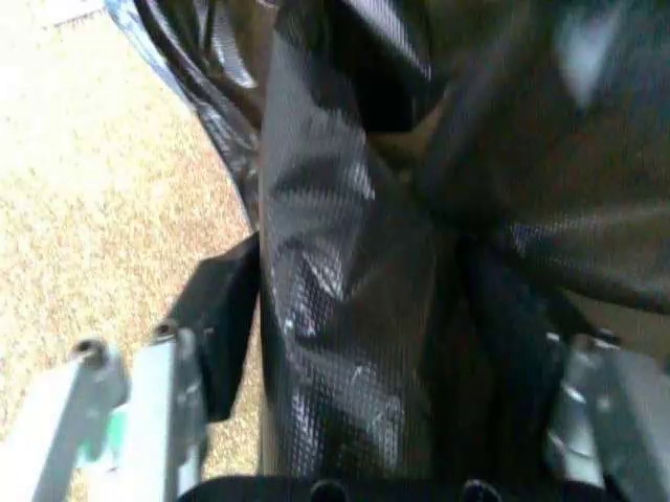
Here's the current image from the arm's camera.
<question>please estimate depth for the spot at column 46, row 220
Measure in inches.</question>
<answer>11.5 inches</answer>
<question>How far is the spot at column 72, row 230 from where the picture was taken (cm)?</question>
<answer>29.8 centimetres</answer>
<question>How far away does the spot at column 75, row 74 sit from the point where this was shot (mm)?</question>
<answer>320 millimetres</answer>
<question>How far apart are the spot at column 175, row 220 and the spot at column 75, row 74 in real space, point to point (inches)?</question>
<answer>5.5 inches</answer>
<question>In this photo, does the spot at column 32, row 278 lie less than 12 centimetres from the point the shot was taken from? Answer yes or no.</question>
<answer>no</answer>
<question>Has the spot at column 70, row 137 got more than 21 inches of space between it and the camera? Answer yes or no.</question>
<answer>no</answer>
